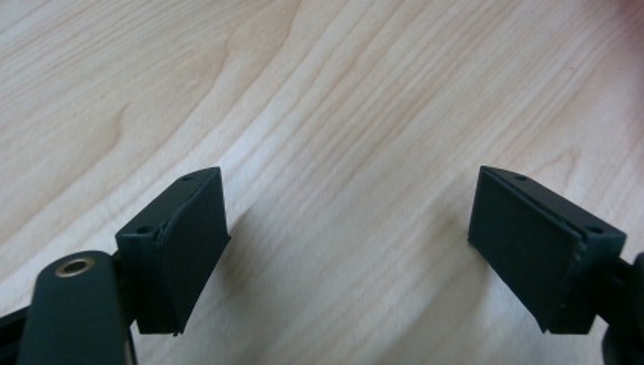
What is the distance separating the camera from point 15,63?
13.8 cm

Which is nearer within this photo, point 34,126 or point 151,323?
point 151,323

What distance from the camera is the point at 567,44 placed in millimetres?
135

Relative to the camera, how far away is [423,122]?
0.396 feet

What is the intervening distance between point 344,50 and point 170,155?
0.080 m

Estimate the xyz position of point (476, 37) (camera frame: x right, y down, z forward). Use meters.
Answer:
(0.065, -0.061, 0.138)

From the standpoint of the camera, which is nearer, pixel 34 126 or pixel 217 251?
pixel 217 251

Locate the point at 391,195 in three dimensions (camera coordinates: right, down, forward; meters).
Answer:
(0.023, 0.004, 0.109)

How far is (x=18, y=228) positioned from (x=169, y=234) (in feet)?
0.272

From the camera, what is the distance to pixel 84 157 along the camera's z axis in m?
0.118

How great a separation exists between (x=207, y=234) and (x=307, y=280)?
1.35 inches

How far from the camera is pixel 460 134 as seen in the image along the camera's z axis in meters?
0.118

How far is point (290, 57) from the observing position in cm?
13.6

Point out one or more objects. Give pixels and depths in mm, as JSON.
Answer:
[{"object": "tabletop", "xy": [342, 99], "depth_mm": 126}]

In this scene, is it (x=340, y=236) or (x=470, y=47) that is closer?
(x=340, y=236)

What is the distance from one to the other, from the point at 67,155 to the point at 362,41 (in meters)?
0.121

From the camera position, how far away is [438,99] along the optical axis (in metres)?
0.125

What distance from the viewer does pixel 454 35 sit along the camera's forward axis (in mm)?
139
